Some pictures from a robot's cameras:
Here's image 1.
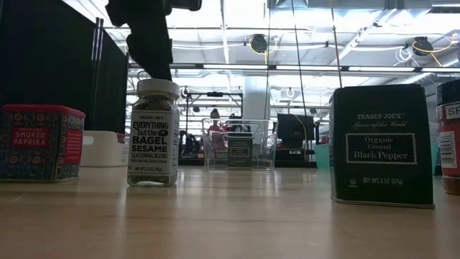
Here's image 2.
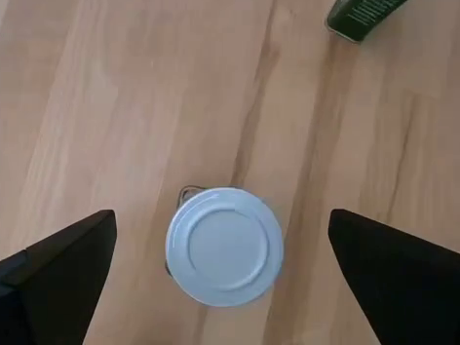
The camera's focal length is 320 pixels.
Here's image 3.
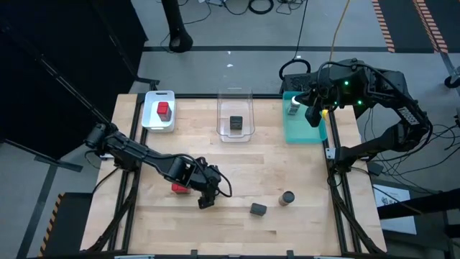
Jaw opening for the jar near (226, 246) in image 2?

44 millimetres

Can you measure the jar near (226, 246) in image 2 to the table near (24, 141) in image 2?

175 millimetres

